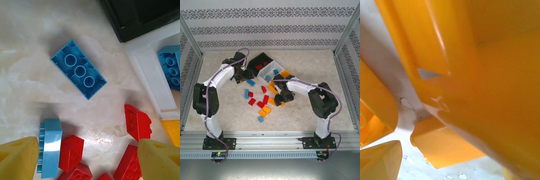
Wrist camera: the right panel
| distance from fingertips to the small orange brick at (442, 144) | 0.009m |
